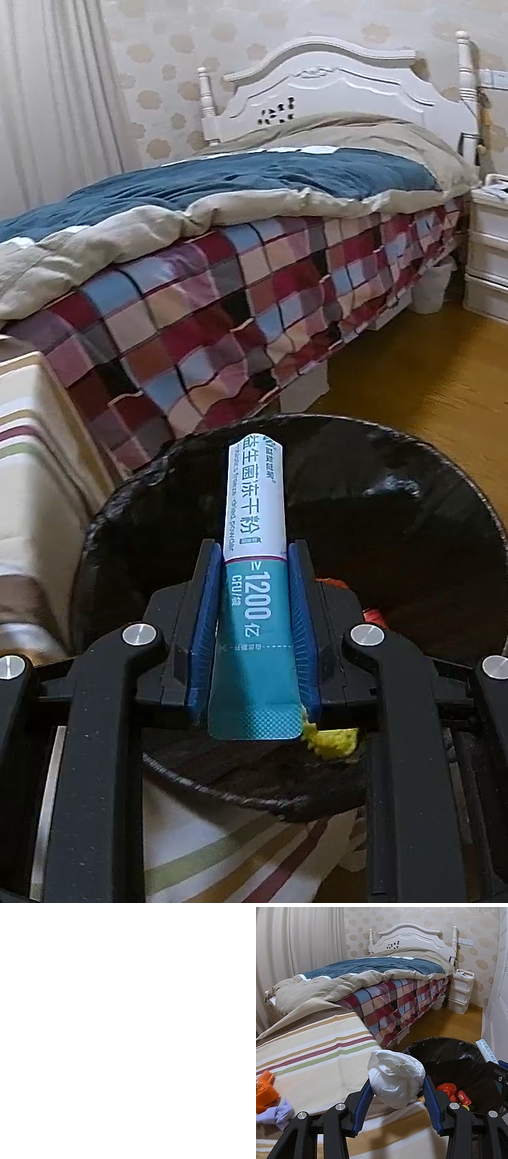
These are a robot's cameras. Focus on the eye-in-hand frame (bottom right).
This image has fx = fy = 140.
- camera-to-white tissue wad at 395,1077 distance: 10.6 cm
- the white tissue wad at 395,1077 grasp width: 4.7 cm
